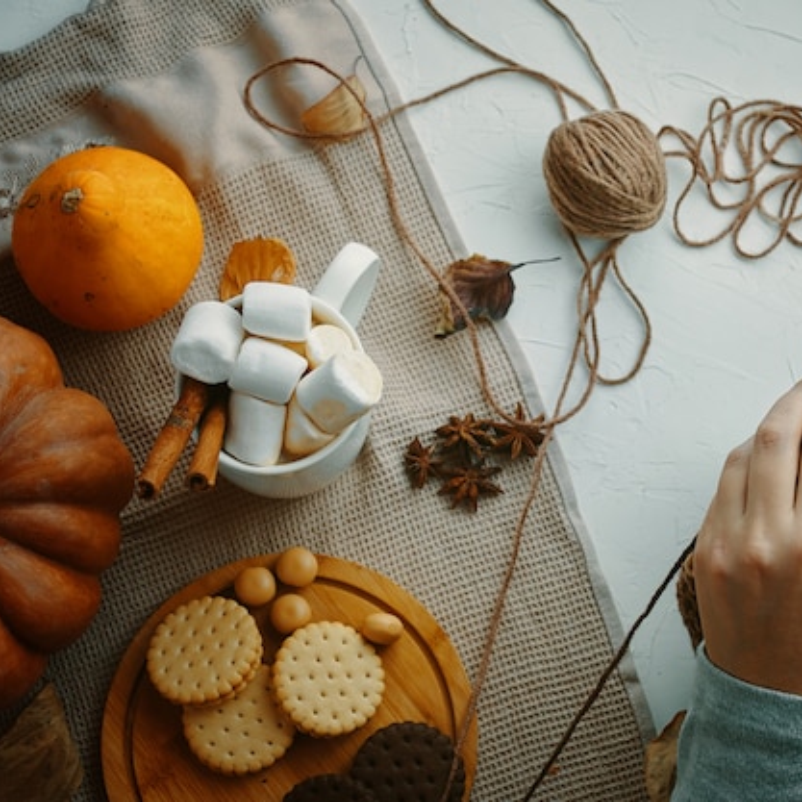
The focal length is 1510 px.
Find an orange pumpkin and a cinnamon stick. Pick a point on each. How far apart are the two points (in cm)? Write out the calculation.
Orange pumpkin: pixel (108, 239), depth ≈ 70.5 cm
Cinnamon stick: pixel (172, 437), depth ≈ 67.0 cm
Difference in the image plane ≈ 9.9 cm
Depth difference = 70.5 - 67.0 = 3.5 cm
Straight-line distance = sqrt(difference in the image plane^2 + depth difference^2) = sqrt(9.9^2 + 3.5^2) = 10.5 cm
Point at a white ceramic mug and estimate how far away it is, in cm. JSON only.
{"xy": [349, 443], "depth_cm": 71.2}
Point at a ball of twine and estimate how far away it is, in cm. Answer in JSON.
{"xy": [604, 175], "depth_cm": 76.7}
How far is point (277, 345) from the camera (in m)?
0.69
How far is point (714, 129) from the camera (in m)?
0.82
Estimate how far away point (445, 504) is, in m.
0.78
